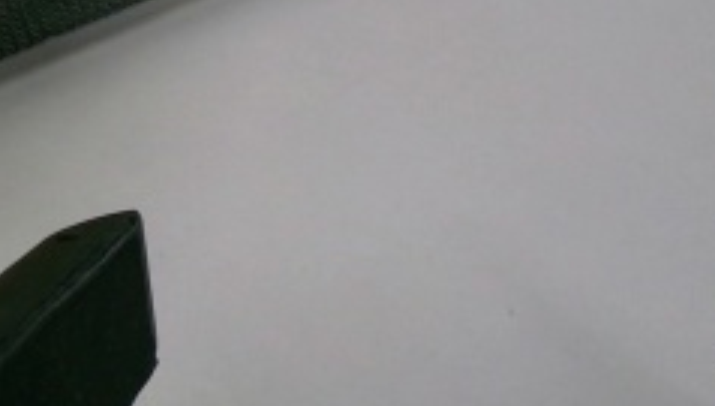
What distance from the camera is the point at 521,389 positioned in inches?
6.98

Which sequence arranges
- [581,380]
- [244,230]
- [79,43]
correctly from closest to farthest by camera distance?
[581,380] < [244,230] < [79,43]

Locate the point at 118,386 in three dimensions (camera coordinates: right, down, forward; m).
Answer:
(-0.029, 0.023, 0.082)

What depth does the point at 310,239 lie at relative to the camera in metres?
0.22

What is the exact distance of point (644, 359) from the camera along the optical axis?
0.18 meters

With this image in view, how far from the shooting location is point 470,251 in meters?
0.21

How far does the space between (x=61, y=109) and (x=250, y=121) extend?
7.8 centimetres

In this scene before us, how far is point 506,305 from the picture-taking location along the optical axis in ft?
0.65

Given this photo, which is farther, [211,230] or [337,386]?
[211,230]

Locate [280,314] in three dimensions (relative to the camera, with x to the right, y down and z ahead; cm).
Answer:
(-2.3, 3.3, 19.6)

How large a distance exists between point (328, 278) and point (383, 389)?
41 mm

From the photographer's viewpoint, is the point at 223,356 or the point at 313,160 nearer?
the point at 223,356

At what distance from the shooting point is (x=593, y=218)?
0.728ft

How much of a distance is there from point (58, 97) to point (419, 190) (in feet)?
0.51

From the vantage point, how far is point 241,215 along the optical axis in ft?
0.74

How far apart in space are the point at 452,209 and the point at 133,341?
153 millimetres

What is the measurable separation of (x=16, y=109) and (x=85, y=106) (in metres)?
0.03

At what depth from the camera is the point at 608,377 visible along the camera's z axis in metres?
0.18

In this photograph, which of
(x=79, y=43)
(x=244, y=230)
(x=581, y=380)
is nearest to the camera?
(x=581, y=380)

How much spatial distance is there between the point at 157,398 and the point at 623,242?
0.497ft

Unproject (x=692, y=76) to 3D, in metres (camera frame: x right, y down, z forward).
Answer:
(0.149, -0.056, 0.282)

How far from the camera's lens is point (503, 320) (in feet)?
0.63

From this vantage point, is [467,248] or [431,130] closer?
[467,248]
